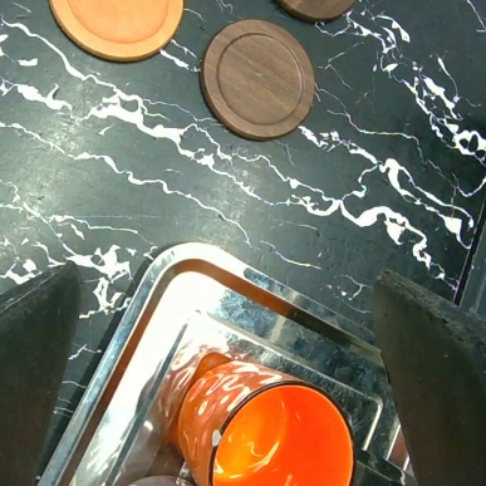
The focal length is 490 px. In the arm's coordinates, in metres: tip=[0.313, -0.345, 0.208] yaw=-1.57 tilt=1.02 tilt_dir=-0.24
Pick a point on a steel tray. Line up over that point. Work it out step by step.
Steel tray: pixel (201, 303)
Spot straight below the gripper: (124, 273)
Error right in the picture ≈ 0.053 m
Error up in the picture ≈ -0.020 m
Picture right, in the arm's axes = (cos(yaw), sin(yaw)) = (cos(-1.57), sin(-1.57)) = (0.001, -1.000)
Picture up, in the arm's axes = (-sin(yaw), cos(yaw)) = (1.000, 0.001)
Move = error right * picture right + error up * picture up = 0.053 * (0.001, -1.000) + (-0.020) * (1.000, 0.001) = (-0.020, -0.053) m
Target = tip + move = (0.313, -0.345) + (-0.020, -0.053) = (0.293, -0.398) m
Length of the move = sqrt((-0.020)^2 + (-0.053)^2) = 0.057 m
Lined up to begin with (within 0.02 m)? 0.057 >= 0.02, so no
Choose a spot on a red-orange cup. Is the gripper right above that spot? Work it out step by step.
Red-orange cup: pixel (265, 441)
Spot straight below the gripper: (124, 273)
Error right in the picture ≈ 0.095 m
Error up in the picture ≈ -0.113 m
Picture right, in the arm's axes = (cos(yaw), sin(yaw)) = (cos(-1.57), sin(-1.57)) = (0.001, -1.000)
Picture up, in the arm's axes = (-sin(yaw), cos(yaw)) = (1.000, 0.001)
Move = error right * picture right + error up * picture up = 0.095 * (0.001, -1.000) + (-0.113) * (1.000, 0.001) = (-0.113, -0.095) m
Target = tip + move = (0.313, -0.345) + (-0.113, -0.095) = (0.200, -0.440) m
Length of the move = sqrt((-0.113)^2 + (-0.095)^2) = 0.148 m
Lined up (within 0.02 m)? 0.148 >= 0.02, so no
